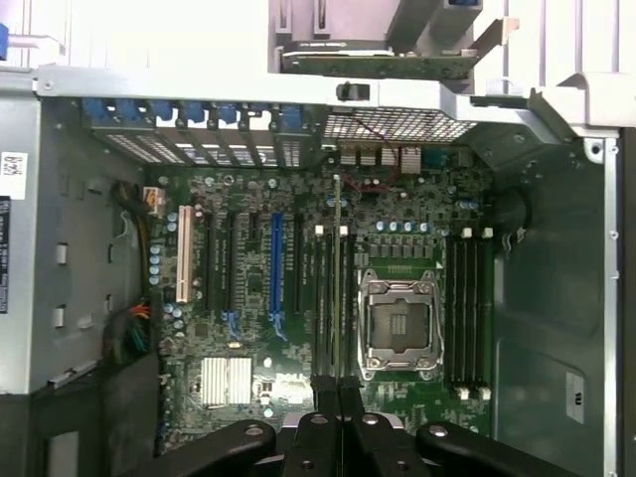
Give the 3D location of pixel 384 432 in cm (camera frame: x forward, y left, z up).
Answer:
(9.4, -1.6, -4.6)

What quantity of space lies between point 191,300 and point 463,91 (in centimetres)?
33.8

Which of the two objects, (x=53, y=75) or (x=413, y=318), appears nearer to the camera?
(x=53, y=75)

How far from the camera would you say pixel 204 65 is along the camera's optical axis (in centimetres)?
38.2

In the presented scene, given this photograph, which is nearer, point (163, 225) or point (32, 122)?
point (32, 122)

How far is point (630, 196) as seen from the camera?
0.735 ft

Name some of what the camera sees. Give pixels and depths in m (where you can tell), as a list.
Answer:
- ram [338, 268]
- socket [400, 323]: 0.363 m

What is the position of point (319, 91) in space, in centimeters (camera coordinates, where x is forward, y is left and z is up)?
(21.7, -0.1, 8.4)

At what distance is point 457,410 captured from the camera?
14.41 inches

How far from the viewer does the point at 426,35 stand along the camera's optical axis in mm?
389

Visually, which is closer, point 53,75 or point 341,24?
point 53,75

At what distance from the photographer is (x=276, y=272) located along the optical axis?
35.4 cm

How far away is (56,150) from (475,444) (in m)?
0.256

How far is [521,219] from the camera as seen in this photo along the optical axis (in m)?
0.328

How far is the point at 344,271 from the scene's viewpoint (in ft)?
1.192

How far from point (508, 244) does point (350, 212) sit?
14.5 cm

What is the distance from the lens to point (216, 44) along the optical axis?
0.383m

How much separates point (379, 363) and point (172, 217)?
0.230 meters
